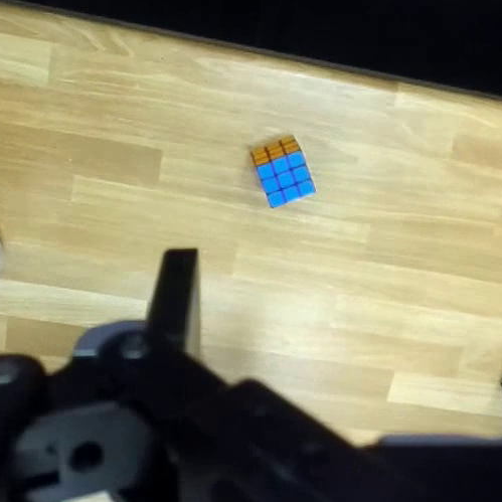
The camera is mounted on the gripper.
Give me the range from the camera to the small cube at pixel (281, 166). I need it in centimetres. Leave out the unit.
46.2
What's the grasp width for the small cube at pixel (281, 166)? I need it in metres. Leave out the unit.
0.032
